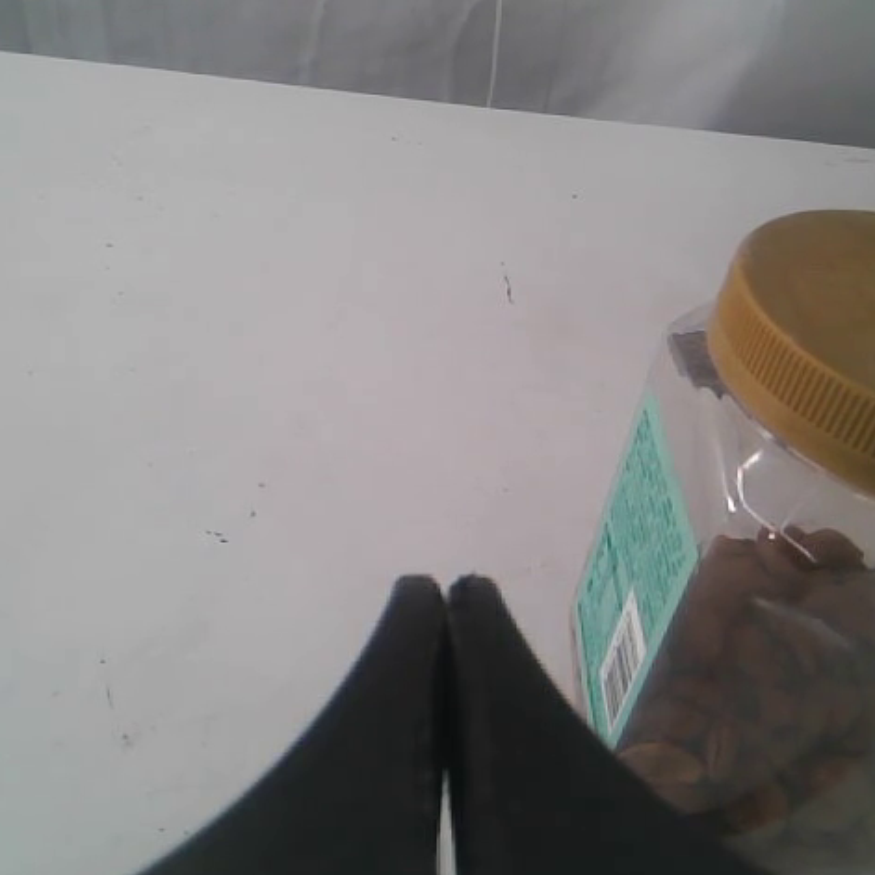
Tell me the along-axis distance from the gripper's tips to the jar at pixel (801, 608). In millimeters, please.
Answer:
Roughly 60 mm.
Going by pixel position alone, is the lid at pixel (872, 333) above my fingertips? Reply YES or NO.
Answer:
YES.
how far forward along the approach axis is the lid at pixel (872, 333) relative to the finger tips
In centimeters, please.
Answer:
Roughly 7.4 cm.
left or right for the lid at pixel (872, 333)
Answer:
Right.
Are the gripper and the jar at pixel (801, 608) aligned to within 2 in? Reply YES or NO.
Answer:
NO.
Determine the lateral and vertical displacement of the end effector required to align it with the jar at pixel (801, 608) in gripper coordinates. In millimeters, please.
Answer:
73 mm right, 34 mm down.
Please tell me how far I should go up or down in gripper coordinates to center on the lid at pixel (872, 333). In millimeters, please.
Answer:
20 mm up.
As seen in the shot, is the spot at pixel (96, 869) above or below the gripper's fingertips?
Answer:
Below.
